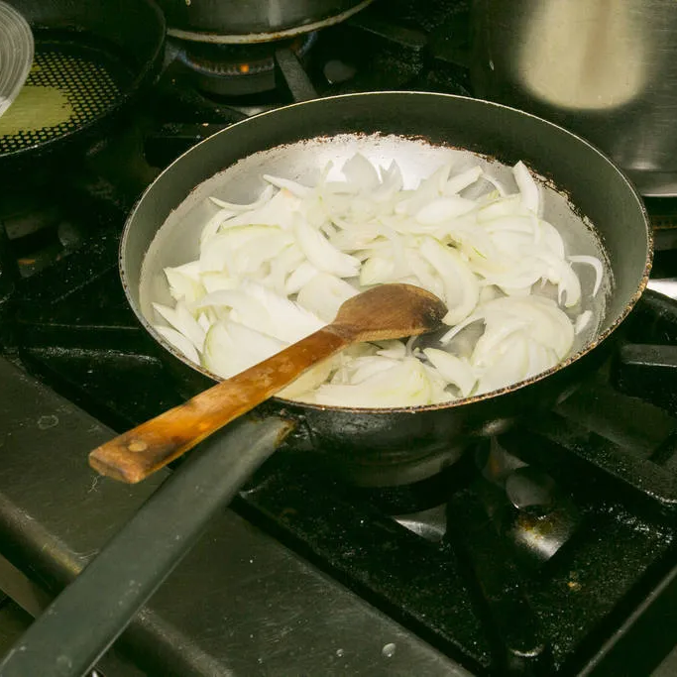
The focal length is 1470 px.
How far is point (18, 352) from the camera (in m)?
0.87
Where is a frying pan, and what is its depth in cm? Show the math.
Location: (396, 141)
Edges: (124, 230), (648, 267)
Size in the image = sqrt((648 - 124)**2 + (267 - 230)**2) = 525 px
True size ~ 30.5 cm
Distance from the camera = focal length * true size / size in the image = 1470 * 30.5 / 525 = 85.4 cm
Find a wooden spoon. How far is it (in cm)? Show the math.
Location: (268, 379)
Edges: (97, 470), (429, 293)
Size in the image = sqrt((429 - 97)**2 + (470 - 293)**2) = 376 px
True size ~ 17.4 cm
Distance from the camera = focal length * true size / size in the image = 1470 * 17.4 / 376 = 68.0 cm
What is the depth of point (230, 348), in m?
0.78
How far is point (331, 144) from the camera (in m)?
0.92
